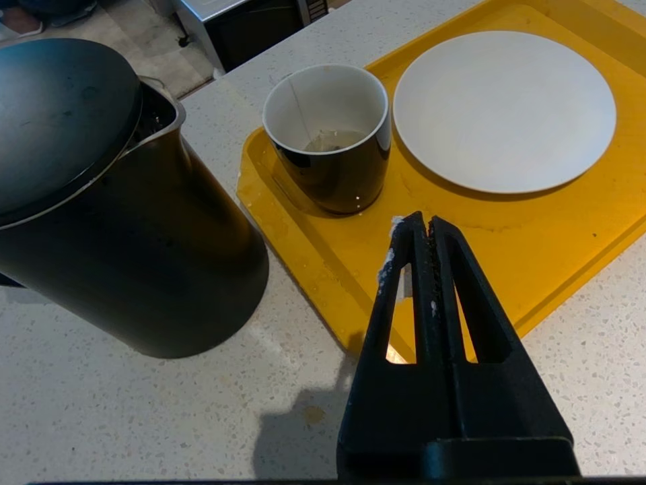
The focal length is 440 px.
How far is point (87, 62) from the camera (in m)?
0.22
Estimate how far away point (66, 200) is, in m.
0.19
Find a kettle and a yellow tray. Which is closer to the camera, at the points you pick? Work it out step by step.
Kettle: at (99, 219), depth ≈ 20.5 cm
Yellow tray: at (545, 236), depth ≈ 36.0 cm
Depths: 20.5 < 36.0
Answer: kettle
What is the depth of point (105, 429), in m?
0.30
